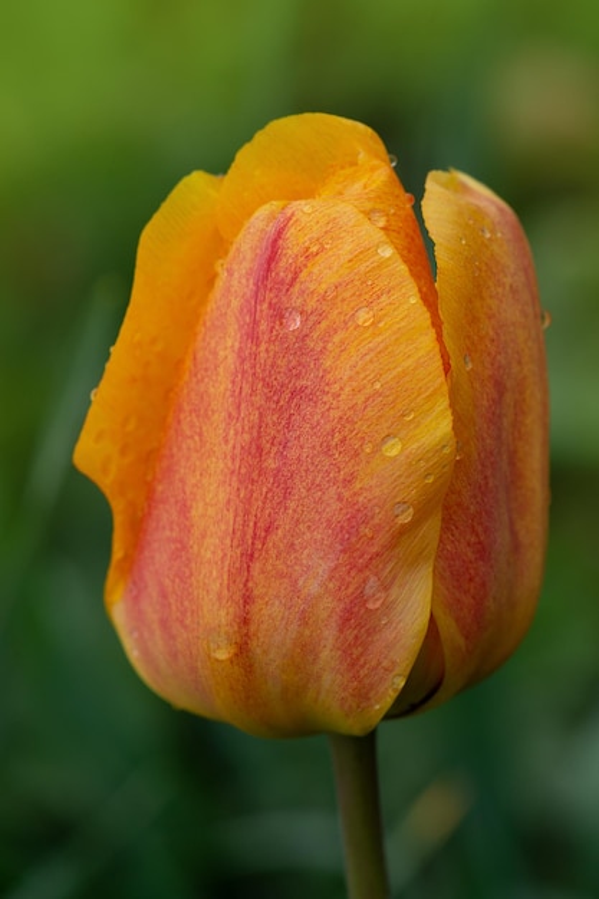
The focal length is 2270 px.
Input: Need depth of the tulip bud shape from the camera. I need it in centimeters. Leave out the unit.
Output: 23.2
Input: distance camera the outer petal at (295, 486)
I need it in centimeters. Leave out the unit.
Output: 23.4
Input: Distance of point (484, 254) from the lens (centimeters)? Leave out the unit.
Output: 24.5
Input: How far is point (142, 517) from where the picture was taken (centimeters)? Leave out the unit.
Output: 26.0
